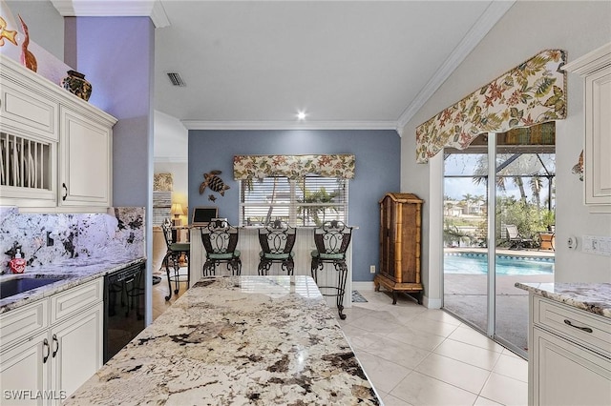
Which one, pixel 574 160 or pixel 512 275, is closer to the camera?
pixel 574 160

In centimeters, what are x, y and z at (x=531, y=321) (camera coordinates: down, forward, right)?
(60, 149, 114)

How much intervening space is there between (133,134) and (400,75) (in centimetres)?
289

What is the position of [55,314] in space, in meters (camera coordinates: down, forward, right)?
(0.60, 1.58, -1.33)

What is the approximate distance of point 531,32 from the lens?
216 centimetres

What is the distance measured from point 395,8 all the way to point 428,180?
7.64 feet

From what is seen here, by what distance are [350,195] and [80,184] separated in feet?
13.1

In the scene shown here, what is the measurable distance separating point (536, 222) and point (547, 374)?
1.54 meters

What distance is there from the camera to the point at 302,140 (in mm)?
5285

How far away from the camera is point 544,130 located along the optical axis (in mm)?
2328

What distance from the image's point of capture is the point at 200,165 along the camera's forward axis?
209 inches

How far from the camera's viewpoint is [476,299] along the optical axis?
362 cm

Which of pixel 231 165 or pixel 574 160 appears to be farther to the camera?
pixel 231 165

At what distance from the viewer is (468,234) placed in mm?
3484

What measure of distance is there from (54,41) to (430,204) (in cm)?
439

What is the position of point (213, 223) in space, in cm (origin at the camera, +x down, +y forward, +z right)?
(26, 379, -118)

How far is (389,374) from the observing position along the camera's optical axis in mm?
2373

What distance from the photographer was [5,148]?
1620mm

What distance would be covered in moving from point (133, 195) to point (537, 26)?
3.28 meters

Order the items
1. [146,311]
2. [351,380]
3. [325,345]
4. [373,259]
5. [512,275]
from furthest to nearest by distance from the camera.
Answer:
[373,259]
[512,275]
[146,311]
[325,345]
[351,380]

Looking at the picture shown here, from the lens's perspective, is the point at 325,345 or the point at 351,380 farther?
the point at 325,345

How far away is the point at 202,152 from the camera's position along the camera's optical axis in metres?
5.32

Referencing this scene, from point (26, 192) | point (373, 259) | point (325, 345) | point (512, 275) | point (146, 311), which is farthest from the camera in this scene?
point (373, 259)
